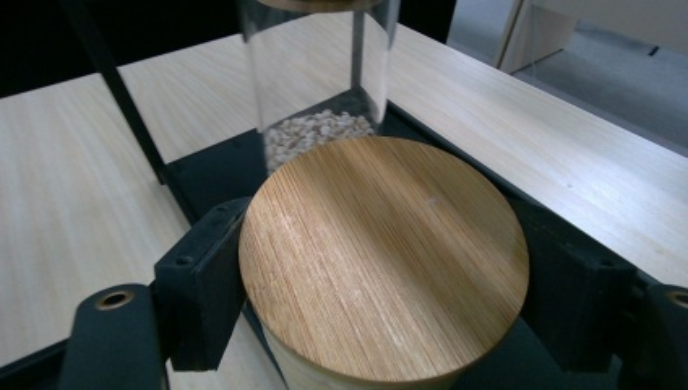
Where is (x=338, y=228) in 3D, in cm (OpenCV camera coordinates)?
(-0.1, 0.8, 9.0)

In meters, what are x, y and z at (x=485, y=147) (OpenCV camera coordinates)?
(0.166, -0.056, 0.410)

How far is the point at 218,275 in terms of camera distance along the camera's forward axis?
7.7cm

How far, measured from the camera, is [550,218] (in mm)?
88

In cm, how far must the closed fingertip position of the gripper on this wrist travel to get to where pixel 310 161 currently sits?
2.6

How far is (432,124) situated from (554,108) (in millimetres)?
177

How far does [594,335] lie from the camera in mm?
72

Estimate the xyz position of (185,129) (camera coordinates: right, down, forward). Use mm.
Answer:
(-193, -80, 430)

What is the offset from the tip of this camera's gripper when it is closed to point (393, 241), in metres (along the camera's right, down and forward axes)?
(0.003, 0.005, -0.026)

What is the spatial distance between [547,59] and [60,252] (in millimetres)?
2375

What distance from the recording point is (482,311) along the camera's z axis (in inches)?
2.95

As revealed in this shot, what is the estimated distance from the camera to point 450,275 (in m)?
0.081

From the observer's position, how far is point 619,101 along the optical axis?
1.739 metres

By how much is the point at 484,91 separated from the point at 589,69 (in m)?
1.951

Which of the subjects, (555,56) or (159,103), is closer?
(159,103)

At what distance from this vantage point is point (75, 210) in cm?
34.0

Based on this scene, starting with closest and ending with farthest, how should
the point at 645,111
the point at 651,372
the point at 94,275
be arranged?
the point at 651,372, the point at 94,275, the point at 645,111

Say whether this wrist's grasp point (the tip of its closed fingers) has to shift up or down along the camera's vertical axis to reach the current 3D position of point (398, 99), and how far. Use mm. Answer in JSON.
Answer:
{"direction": "up", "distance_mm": 134}

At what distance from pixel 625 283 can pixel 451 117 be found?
16.03 inches

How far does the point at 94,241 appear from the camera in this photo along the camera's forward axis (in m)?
0.316

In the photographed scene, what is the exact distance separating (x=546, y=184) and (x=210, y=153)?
36.0 centimetres

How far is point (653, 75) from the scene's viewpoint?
6.292 ft

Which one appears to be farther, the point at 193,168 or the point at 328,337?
the point at 193,168

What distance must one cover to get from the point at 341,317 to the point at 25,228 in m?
0.387

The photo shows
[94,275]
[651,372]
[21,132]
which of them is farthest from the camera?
[21,132]

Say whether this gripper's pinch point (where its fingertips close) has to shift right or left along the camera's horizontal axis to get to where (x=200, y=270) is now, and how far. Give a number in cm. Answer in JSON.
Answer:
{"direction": "left", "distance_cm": 3.7}
